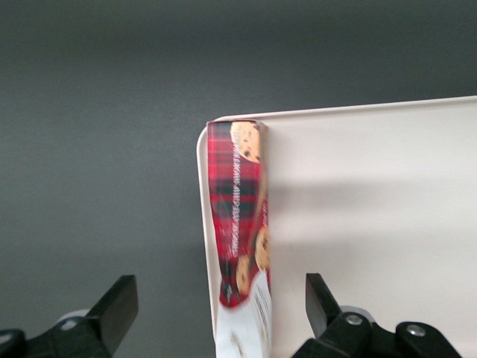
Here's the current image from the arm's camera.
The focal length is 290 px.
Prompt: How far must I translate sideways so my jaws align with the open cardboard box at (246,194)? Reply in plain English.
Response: There isn't an open cardboard box in this view.

Prompt: Point to the tray, then give the depth in centimeters.
Response: (373,223), 29.2 cm

